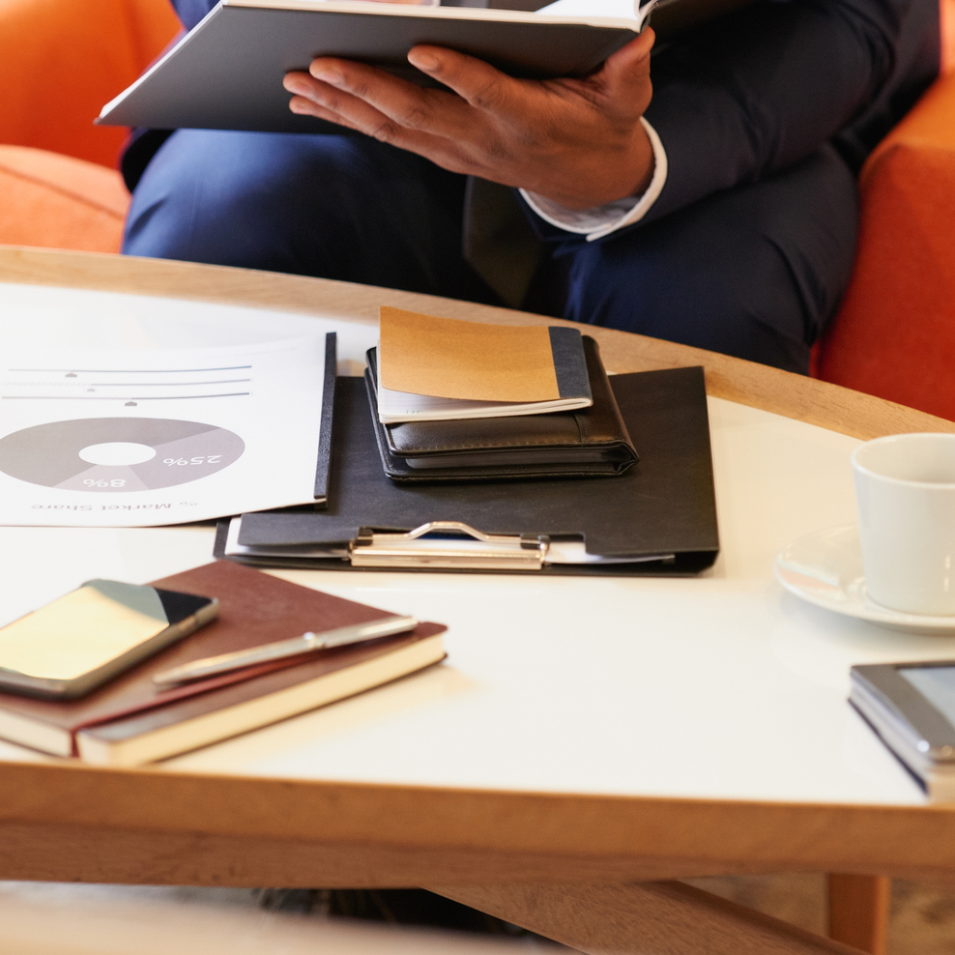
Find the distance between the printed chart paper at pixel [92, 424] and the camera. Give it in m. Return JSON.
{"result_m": 1.28}
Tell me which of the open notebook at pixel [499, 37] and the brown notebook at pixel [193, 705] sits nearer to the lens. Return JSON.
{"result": "brown notebook"}
